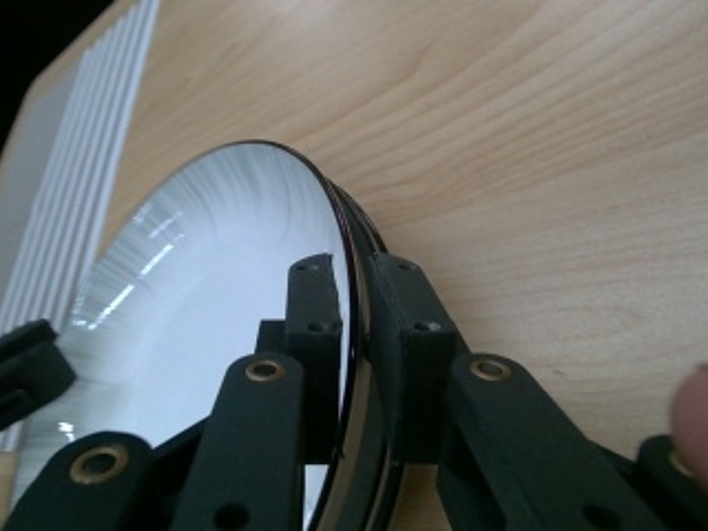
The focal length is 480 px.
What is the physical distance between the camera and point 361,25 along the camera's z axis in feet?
0.80

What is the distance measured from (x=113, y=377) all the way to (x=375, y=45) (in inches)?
7.78

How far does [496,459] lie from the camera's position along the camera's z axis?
0.187ft

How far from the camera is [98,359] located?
209 millimetres

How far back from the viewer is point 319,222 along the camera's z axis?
161mm

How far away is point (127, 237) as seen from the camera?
0.21 metres

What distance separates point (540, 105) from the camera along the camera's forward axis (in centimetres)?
17.0

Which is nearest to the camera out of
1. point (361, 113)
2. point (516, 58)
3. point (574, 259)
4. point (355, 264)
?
point (355, 264)

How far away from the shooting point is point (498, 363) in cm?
7.4

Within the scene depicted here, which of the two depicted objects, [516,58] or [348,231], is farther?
[516,58]

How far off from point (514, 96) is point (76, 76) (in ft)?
1.75

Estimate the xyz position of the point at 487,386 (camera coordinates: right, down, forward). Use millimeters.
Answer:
(18, 17, 68)

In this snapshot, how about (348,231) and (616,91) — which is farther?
(616,91)

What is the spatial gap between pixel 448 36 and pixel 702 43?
0.09 meters

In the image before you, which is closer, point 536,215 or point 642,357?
point 642,357

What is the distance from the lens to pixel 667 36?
0.15 metres

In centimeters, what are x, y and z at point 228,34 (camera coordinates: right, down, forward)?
(-8.8, -16.2, 33.0)

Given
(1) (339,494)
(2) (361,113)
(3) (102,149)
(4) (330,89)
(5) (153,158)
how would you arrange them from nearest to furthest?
(1) (339,494) < (2) (361,113) < (4) (330,89) < (5) (153,158) < (3) (102,149)

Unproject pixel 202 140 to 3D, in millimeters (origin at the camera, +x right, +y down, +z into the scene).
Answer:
(-96, -79, 297)

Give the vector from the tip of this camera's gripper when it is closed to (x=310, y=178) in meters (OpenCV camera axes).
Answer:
(-0.013, -0.036, 0.048)

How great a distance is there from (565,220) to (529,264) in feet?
0.06

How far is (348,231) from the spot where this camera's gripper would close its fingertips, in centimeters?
2.5

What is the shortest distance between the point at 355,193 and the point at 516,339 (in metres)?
0.09

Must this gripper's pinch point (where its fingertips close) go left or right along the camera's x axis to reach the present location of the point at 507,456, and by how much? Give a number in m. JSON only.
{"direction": "right", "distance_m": 0.018}

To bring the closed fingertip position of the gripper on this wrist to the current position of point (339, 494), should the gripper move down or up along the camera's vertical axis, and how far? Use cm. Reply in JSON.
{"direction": "down", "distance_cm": 3.3}

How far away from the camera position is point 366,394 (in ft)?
0.29
